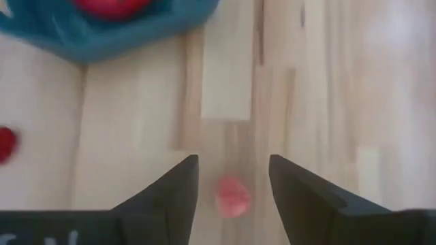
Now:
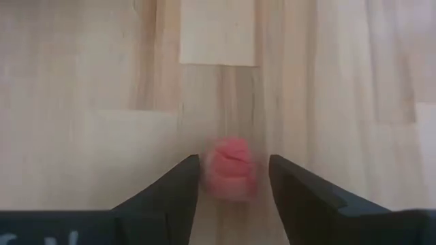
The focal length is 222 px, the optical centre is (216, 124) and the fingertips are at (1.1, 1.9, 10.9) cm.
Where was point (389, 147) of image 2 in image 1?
[337, 178]
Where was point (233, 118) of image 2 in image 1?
[233, 158]
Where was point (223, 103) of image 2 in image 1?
[228, 147]
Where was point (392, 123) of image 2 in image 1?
[340, 161]
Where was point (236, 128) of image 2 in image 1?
[235, 166]
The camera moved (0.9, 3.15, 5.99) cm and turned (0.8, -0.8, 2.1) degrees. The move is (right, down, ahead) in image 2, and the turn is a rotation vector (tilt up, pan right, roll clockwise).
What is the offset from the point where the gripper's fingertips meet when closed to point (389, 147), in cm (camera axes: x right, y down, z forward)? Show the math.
Same point in image 1: (337, 178)
Lens distortion: small
Corrected for the turn = (337, 178) rotated by (-0.8, 0.8, -2.1) degrees = (343, 177)
Disparity in x = 343 - 389 = -46 px
Pixels from centre = 343 - 216 = 127 px
Depth = (focal length * move right - pixels from centre * move ahead) / disparity = (222 * 0.9 - 127 * 5.99) / (-46) = (199.8 - 760.73) / (-46) = -560.93 / (-46) = 12.2 cm
Right of the camera = (x - centre x) * depth / focal length = (389 - 216) * 12.2 / 222 = 9.5 cm
Down from the camera = (y - centre y) * depth / focal length = (147 - 124) * 12.2 / 222 = 1.3 cm
Offset = (right, down, depth) - fingertips = (9.5, 1.3, 12.2) - (1.1, 1.9, 10.9) = (8.4, -0.6, 1.3) cm
Between the fingers? no
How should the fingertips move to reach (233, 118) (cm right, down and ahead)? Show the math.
Same point in image 1: (233, 158)
Lens distortion: small
Corrected for the turn = (233, 158) rotated by (-0.8, 0.8, -2.1) degrees = (237, 161)
Disparity in y = 161 - 118 = 43 px
Pixels from centre = 161 - 124 = 37 px
Depth = (focal length * move down - pixels from centre * move ahead) / disparity = (222 * 3.15 - 37 * 5.99) / 43 = (699.3 - 221.63) / 43 = 477.67 / 43 = 11.1 cm
Right of the camera = (x - centre x) * depth / focal length = (233 - 216) * 11.1 / 222 = 0.8 cm
Down from the camera = (y - centre y) * depth / focal length = (118 - 124) * 11.1 / 222 = -0.3 cm
Offset = (right, down, depth) - fingertips = (0.8, -0.3, 11.1) - (1.1, 1.9, 10.9) = (-0.3, -2.2, 0.2) cm
Between the fingers? no
